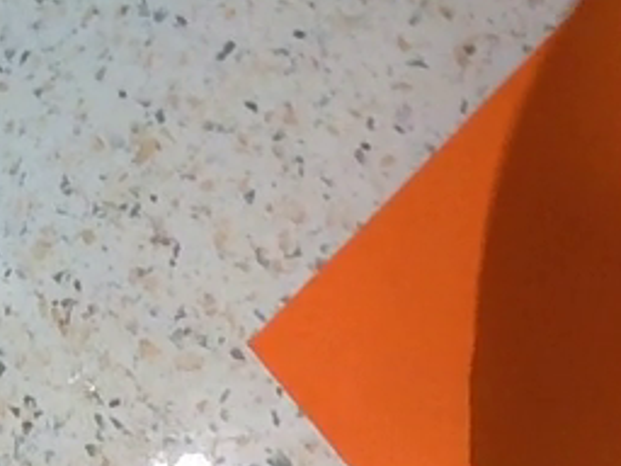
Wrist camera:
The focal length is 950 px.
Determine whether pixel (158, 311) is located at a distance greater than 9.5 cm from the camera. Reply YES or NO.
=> YES
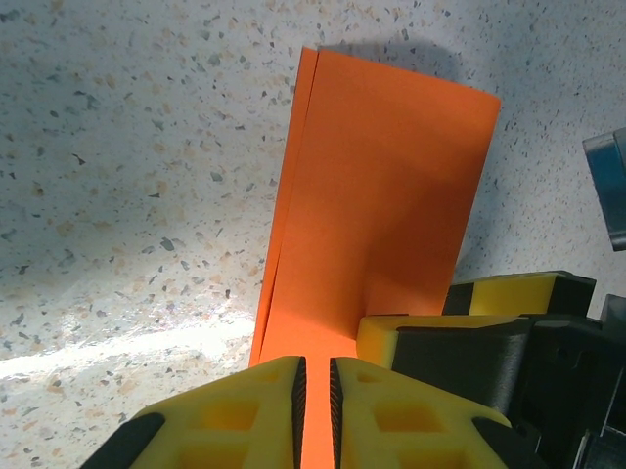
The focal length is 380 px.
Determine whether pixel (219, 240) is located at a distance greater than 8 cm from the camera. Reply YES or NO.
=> YES
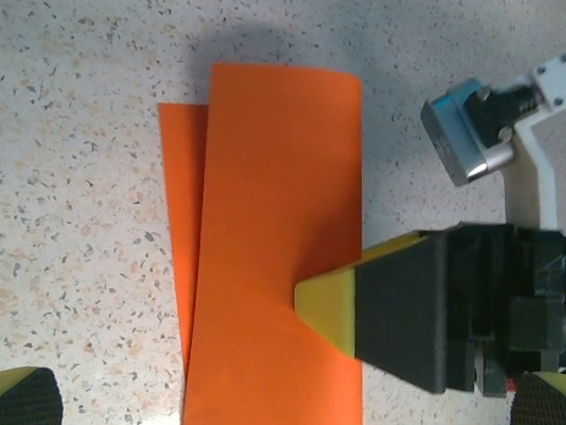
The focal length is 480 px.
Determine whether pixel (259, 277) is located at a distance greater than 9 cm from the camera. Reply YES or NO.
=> YES
